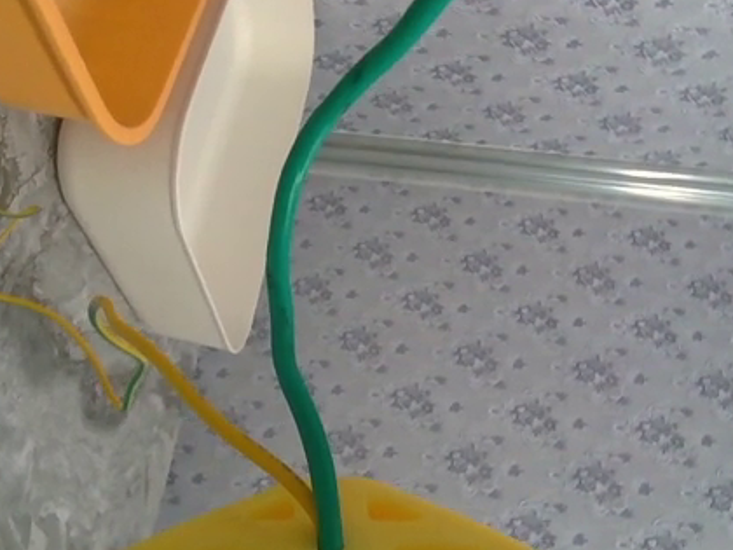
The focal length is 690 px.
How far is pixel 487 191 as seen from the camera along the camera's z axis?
0.87 m

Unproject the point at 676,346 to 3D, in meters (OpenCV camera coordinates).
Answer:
(0.342, 0.079, 0.783)

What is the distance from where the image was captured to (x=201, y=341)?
50.4cm

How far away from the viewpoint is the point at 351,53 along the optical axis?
736 mm

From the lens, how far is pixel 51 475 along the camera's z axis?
410 millimetres

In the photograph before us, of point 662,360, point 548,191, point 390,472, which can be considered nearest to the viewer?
point 390,472

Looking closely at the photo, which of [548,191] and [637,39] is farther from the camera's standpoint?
[548,191]

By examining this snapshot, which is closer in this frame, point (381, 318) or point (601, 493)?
point (601, 493)

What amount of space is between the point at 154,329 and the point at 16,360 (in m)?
0.15

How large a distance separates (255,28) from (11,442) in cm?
47.0

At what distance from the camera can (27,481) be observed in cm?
38.1

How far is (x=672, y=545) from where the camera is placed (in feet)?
2.27

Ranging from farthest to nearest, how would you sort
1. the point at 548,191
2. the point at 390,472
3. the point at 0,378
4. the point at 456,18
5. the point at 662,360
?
the point at 548,191, the point at 662,360, the point at 390,472, the point at 456,18, the point at 0,378

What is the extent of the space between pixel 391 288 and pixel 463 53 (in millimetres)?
273

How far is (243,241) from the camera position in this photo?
1.950 feet

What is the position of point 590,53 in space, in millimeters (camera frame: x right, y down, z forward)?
(225, -223, 698)

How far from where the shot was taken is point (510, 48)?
70.4 cm

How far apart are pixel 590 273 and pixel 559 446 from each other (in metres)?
0.21

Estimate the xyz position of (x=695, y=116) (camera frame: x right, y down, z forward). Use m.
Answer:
(0.357, -0.173, 0.764)

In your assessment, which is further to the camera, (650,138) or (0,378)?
(650,138)

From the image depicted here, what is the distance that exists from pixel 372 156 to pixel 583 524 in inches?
18.83

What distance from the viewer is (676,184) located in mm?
846

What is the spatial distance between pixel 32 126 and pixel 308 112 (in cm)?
51.1
